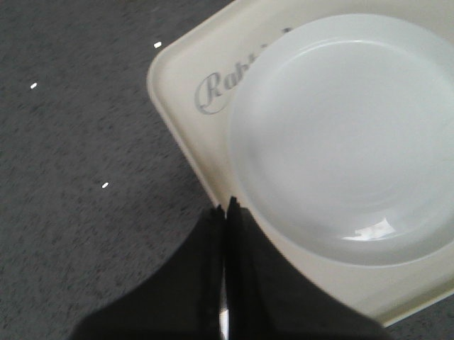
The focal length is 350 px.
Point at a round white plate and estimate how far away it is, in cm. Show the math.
Location: (341, 143)
Edge pixels: (341, 15), (341, 261)
Apparent size = 261 - 15 = 246 px
Real size: about 17.9 cm
Distance from the camera = focal length * real size / apparent size = 350 * 17.9 / 246 = 25.5 cm
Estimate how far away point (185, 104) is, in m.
0.300
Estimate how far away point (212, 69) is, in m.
0.299
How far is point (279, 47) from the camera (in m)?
0.271
